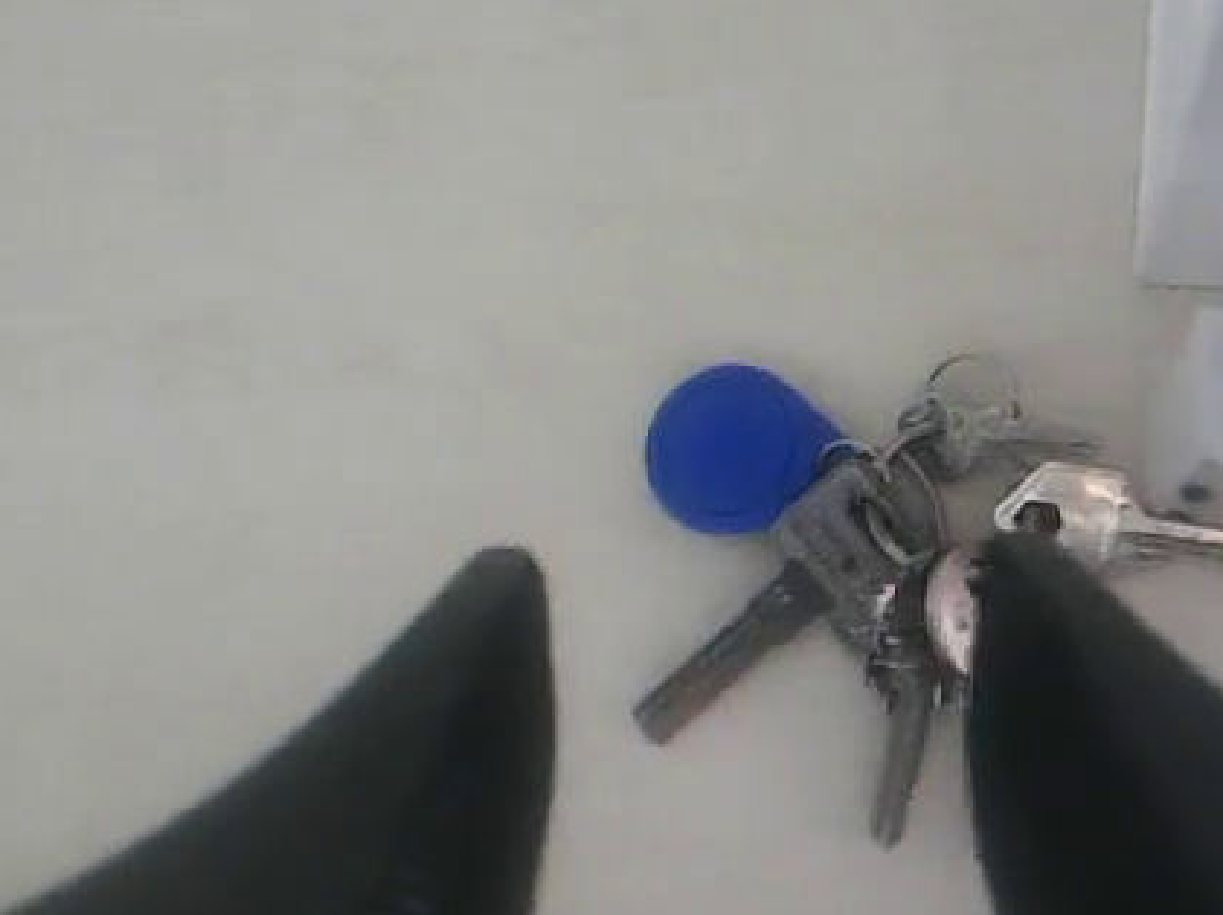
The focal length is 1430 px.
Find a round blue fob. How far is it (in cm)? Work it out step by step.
Pixel: (739, 442)
Edge pixels: (668, 511), (792, 388)
Apparent span = sqrt((792 - 668)^2 + (511 - 388)^2) = 175 px
True span ≈ 3.1 cm
Distance from the camera = focal length * true span / apparent span = 1430 * 3.1 / 175 = 25.3 cm
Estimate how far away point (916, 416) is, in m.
0.260
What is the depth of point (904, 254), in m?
0.272
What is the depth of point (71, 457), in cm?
29.1
